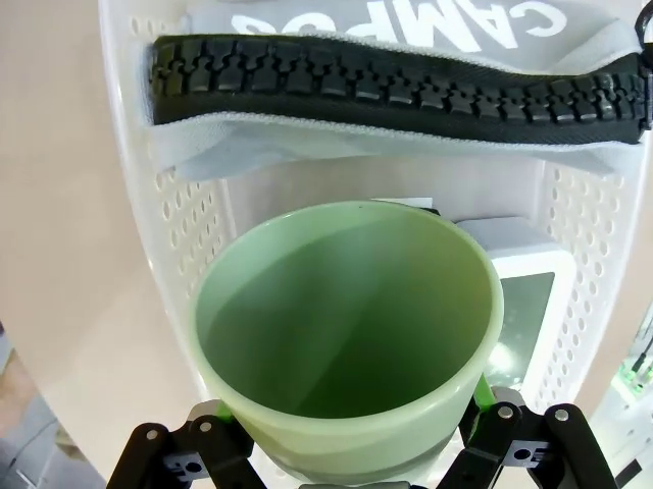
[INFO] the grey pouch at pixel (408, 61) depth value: 8.9cm.
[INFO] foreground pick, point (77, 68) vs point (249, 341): Point (249, 341).
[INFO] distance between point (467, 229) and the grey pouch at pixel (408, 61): 13.1cm.
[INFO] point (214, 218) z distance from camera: 19.4cm.
